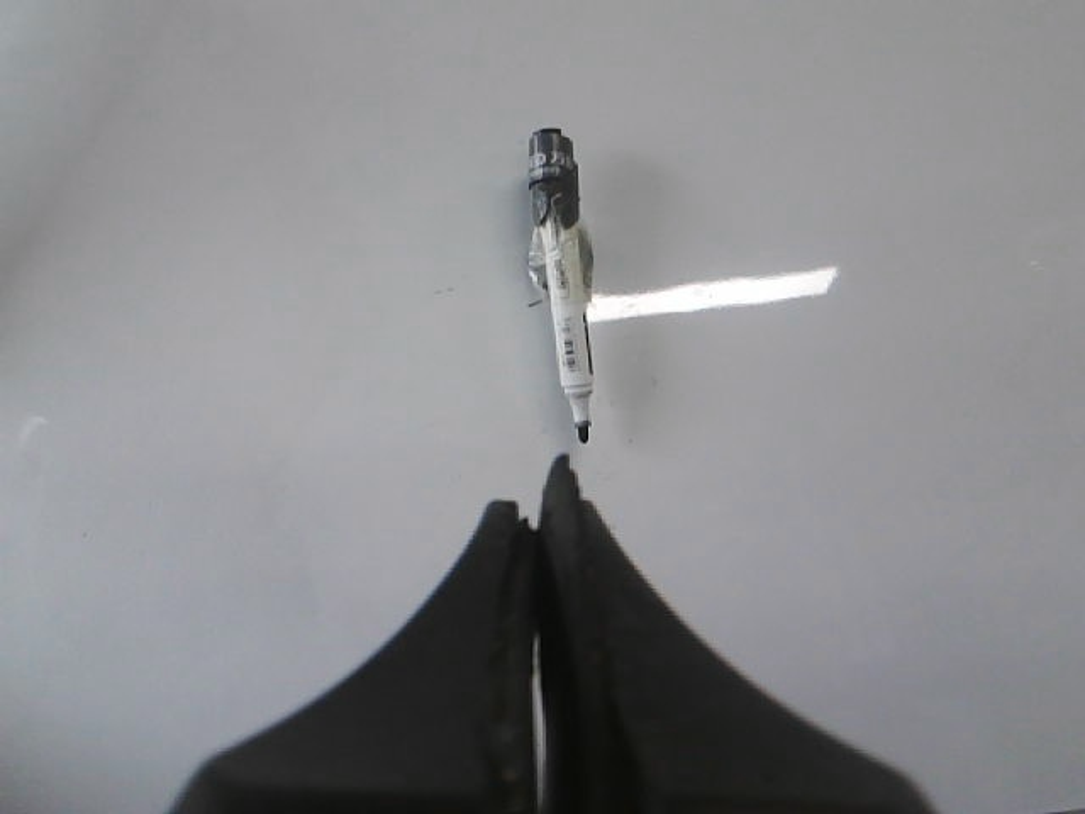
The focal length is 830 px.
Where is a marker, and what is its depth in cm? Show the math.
Position in the image: (560, 258)
Opposite edges: (561, 131), (561, 380)
Span in pixels = 380 - 131 = 249 px
Physical span: about 10.7 cm
Depth = focal length * physical span / span in pixels = 830 * 10.7 / 249 = 35.7 cm
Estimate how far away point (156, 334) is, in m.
0.379
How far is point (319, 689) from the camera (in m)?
0.381
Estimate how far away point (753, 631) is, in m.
0.384
